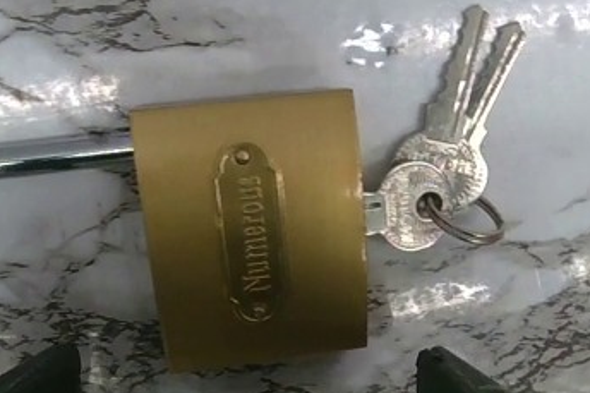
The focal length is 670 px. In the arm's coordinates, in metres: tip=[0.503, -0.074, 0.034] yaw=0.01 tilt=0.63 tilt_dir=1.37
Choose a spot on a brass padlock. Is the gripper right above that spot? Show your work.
Brass padlock: pixel (249, 182)
Going straight down, the gripper lands at: (246, 360)
Gap right in the picture ≈ 0.000 m
Gap up in the picture ≈ 0.040 m
Picture right, in the arm's axes = (cos(yaw), sin(yaw)) = (cos(0.01), sin(0.01)) = (1.000, 0.010)
Picture up, in the arm's axes = (-sin(yaw), cos(yaw)) = (-0.010, 1.000)
Move = gap right × picture right + gap up × picture up = 0.000 × (1.000, 0.010) + 0.040 × (-0.010, 1.000) = (0.000, 0.040) m
Goal = tip + move = (0.503, -0.074) + (0.000, 0.040) = (0.503, -0.034) m
Length of the move = √(0.000² + 0.040²) = 0.040 m
Lined up (within 0.02 m)? 0.040 ≥ 0.02, so no
